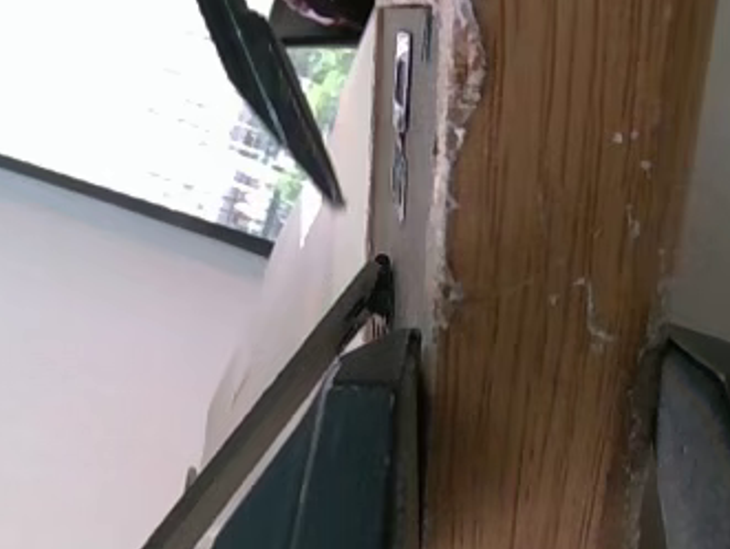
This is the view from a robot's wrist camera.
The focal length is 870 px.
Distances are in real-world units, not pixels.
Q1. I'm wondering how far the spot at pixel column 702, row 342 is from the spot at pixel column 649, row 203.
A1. Roughly 1.8 cm.

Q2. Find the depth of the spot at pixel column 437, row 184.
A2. Somewhere near 8.7 cm.

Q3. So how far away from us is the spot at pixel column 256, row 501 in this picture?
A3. 7.2 cm or so.

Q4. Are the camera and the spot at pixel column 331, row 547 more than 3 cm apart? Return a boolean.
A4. true

